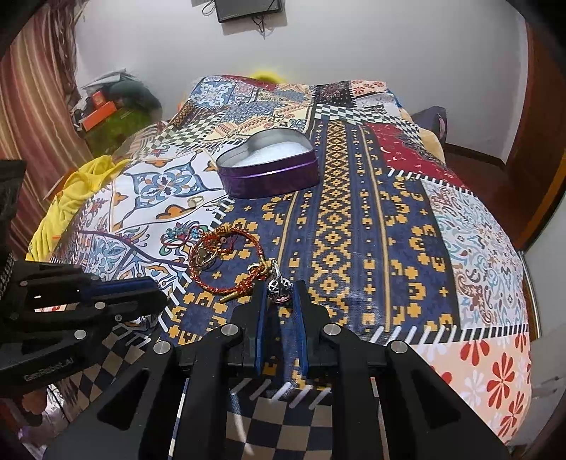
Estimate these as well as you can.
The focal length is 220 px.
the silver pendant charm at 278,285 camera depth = 5.0 inches
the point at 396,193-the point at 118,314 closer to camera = the point at 118,314
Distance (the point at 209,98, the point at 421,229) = 27.1 inches
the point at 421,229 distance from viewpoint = 5.5 inches
